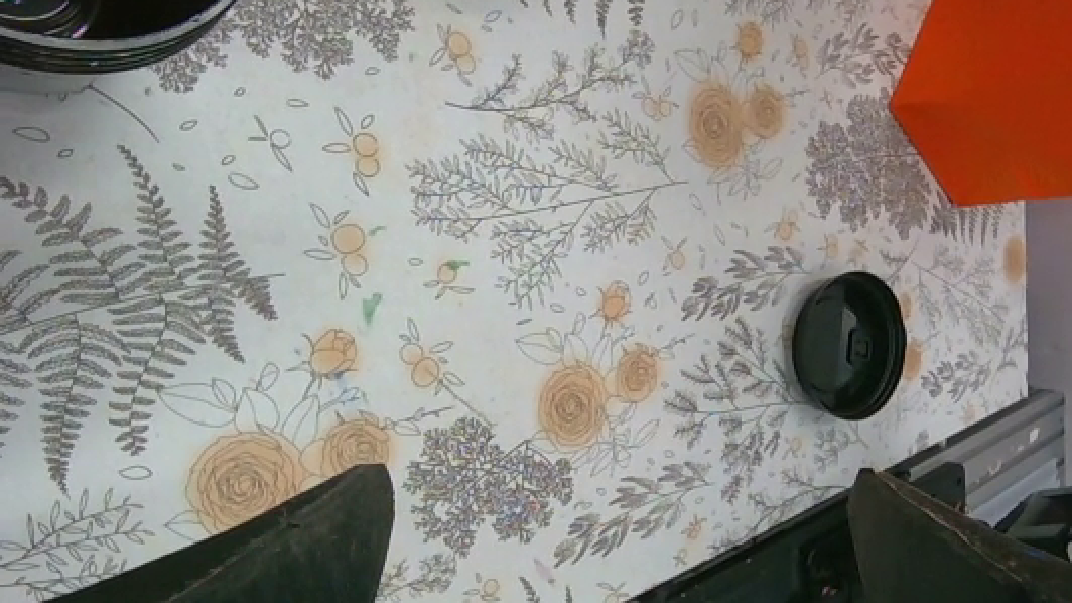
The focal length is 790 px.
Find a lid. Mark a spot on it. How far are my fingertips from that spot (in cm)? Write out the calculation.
Where the fingertips would meet: at (621, 488), depth: about 14.9 cm
Lid: at (849, 335), depth: about 50.2 cm
Ahead = object depth - fingertip depth = 50.2 - 14.9 = 35.3 cm
Right of the fingertips: about 14.1 cm
Down from the fingertips: about -5.4 cm
Distance = sqrt(ahead^2 + right^2 + down^2) = sqrt(35.3^2 + 14.1^2 + (-5.4)^2) = 38.4 cm
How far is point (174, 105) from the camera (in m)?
0.26
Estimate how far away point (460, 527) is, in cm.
34.3
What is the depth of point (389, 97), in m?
0.31
